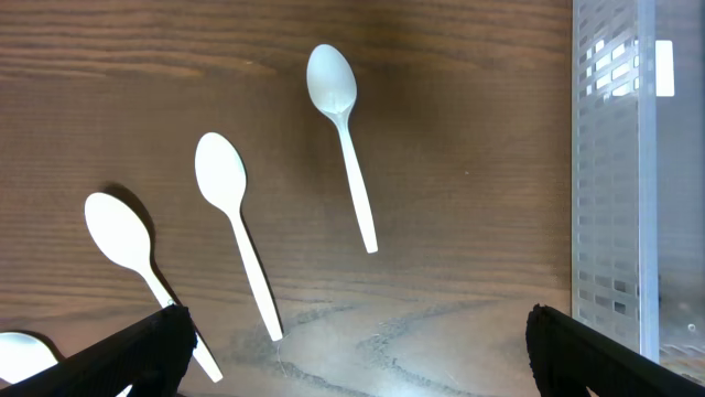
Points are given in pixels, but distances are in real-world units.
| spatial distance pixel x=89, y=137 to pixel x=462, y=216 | 0.30m |
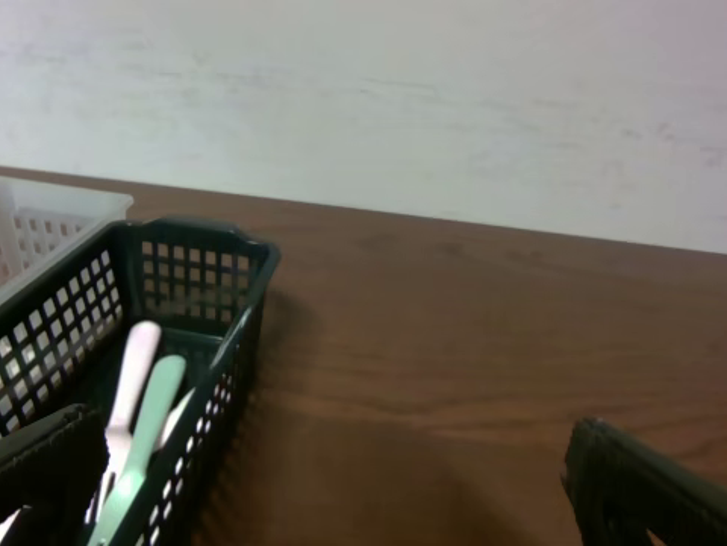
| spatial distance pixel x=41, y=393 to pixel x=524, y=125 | 0.54m |
